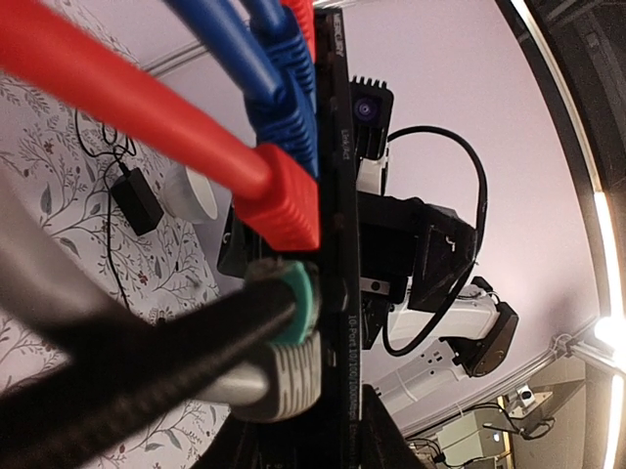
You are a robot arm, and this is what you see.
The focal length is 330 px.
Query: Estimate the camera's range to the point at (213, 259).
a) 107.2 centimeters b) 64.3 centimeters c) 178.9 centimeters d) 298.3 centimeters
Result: b
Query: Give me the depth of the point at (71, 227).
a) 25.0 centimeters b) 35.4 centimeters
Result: a
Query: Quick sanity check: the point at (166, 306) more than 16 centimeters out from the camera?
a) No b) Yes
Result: b
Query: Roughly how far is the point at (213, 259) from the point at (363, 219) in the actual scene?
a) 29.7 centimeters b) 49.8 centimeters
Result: b
